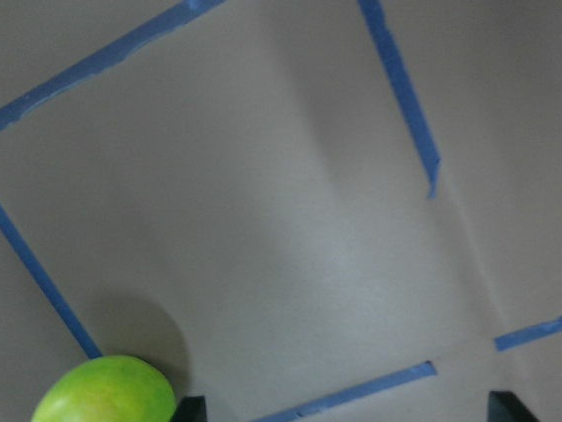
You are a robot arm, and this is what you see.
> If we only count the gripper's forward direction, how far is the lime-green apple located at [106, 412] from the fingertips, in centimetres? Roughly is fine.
8
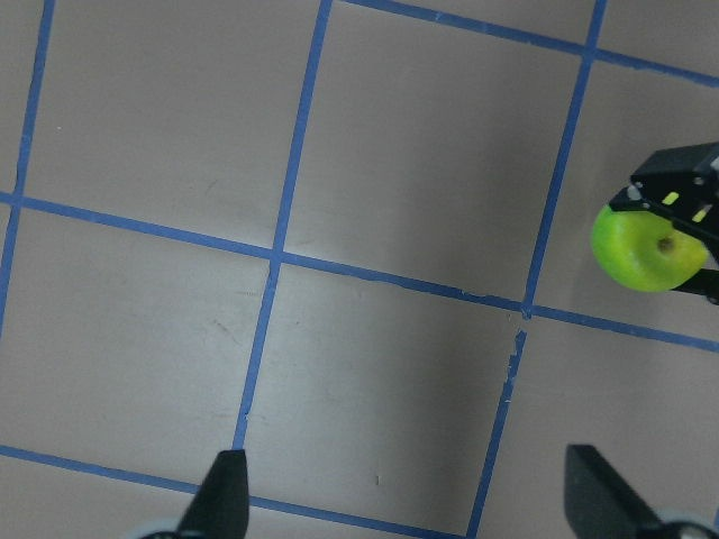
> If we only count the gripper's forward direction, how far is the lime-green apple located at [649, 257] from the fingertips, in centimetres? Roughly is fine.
24
